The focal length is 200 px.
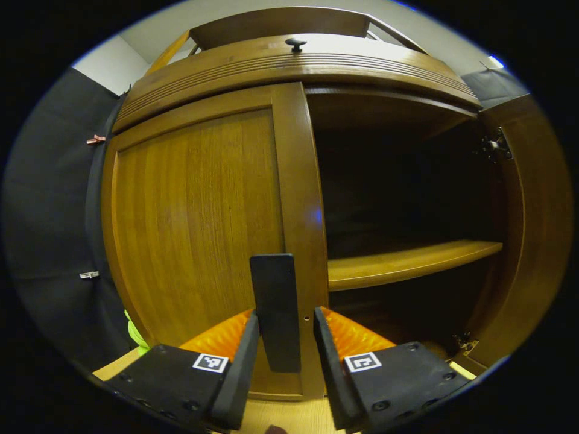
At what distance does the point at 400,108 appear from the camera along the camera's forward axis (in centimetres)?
19.4

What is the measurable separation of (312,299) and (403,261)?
0.12 m

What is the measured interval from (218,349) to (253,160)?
16.8 cm

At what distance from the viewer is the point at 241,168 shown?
0.17 meters

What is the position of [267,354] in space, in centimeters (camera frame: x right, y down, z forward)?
(-1.8, 13.4, 12.6)

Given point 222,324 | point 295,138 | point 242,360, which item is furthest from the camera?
point 295,138

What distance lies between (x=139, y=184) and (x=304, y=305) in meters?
0.24

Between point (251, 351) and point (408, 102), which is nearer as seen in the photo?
point (251, 351)

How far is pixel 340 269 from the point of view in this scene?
20.0 centimetres

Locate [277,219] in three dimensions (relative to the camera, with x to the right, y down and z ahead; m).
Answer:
(-0.010, 0.003, 0.166)

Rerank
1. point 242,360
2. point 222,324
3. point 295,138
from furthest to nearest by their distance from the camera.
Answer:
point 295,138 > point 222,324 > point 242,360

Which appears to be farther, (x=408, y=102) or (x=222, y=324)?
(x=408, y=102)

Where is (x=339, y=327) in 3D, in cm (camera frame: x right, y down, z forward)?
(3.3, 8.1, 10.3)

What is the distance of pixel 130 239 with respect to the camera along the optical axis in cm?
17.7

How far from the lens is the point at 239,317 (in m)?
0.12

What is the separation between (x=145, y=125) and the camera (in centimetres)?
17.0

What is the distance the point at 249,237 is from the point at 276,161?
0.08 m

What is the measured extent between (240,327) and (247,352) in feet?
0.09

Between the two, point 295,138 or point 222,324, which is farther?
point 295,138

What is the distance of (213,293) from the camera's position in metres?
0.17

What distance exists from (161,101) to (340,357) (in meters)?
0.33

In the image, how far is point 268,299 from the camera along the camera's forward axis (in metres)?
0.13

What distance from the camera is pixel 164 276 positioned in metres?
0.18
